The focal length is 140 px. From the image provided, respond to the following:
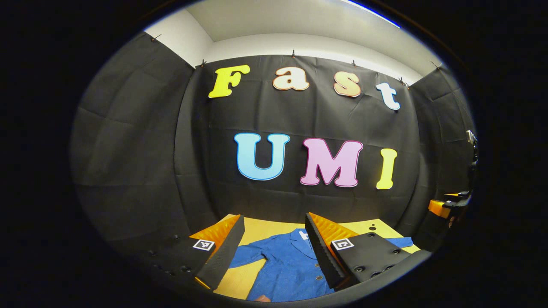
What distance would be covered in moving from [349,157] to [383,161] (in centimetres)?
29.1

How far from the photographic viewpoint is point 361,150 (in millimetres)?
711

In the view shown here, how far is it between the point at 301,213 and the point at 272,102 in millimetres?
830

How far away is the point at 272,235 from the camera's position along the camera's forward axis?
0.648m

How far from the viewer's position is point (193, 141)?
0.850m

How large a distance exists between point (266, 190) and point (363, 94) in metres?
0.981

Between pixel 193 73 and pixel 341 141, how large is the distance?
126.4cm

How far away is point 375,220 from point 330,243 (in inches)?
43.72

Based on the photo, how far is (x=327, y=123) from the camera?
2.404 ft

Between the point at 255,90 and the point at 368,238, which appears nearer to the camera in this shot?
the point at 368,238

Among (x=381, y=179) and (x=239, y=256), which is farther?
(x=381, y=179)

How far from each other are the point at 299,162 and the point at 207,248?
752mm

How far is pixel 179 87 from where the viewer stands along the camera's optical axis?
27.95 inches

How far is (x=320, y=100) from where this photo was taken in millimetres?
727

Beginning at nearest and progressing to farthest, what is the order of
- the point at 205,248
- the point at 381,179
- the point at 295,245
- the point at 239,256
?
the point at 205,248, the point at 239,256, the point at 295,245, the point at 381,179

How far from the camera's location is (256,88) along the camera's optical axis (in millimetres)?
792

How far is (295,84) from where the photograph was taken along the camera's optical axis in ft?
2.509

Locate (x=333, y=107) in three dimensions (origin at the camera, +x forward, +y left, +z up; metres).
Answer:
(0.717, -0.357, 0.343)

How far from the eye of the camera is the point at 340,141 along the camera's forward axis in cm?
72.9

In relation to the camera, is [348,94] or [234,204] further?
[234,204]

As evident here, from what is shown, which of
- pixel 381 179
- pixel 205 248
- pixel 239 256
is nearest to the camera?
pixel 205 248

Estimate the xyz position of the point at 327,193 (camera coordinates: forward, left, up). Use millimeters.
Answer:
(773, -326, -247)

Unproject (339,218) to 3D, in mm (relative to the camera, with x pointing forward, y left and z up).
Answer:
(766, -446, -466)
